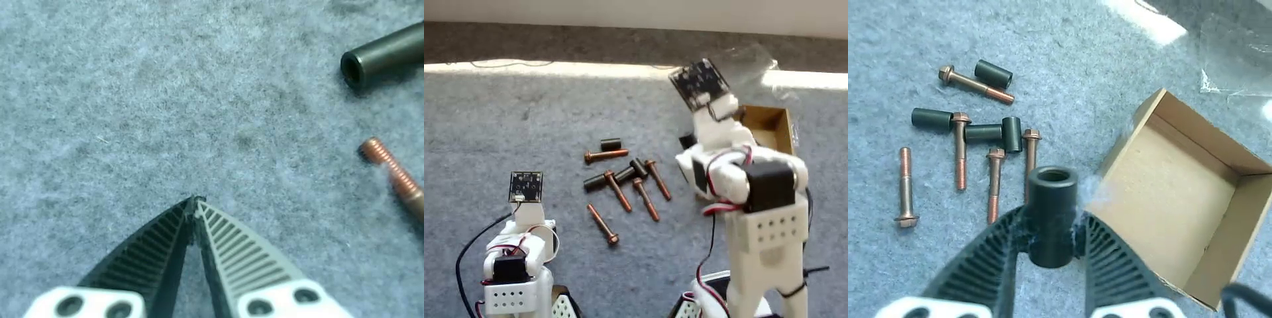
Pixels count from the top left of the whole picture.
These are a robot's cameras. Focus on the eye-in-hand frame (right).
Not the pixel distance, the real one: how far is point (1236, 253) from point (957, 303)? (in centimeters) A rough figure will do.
28
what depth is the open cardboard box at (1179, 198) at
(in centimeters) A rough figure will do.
33
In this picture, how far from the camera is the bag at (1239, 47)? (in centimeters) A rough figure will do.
37
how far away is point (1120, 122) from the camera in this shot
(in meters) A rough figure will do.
0.33
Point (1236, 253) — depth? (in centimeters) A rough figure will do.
28
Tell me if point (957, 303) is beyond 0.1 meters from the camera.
No
